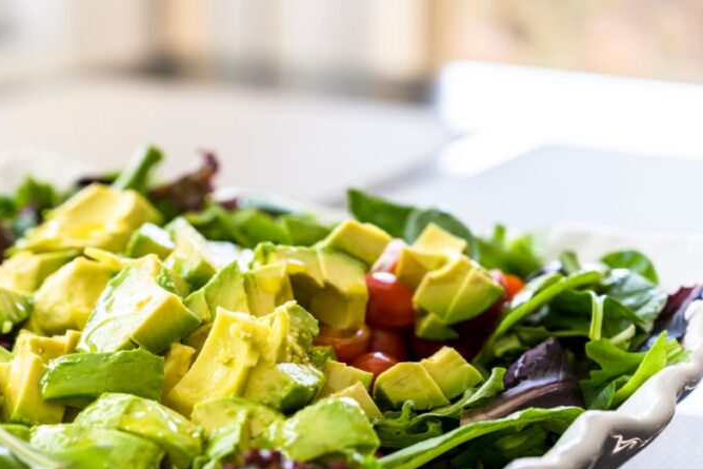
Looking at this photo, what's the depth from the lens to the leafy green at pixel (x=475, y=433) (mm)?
640 mm
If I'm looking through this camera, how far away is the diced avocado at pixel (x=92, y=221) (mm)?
809 mm
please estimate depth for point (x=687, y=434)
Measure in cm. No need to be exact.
86 cm
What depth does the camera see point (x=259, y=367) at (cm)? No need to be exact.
64 cm
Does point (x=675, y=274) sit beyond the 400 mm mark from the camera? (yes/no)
Yes
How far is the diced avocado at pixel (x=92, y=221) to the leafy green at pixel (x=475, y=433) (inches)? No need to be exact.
9 in
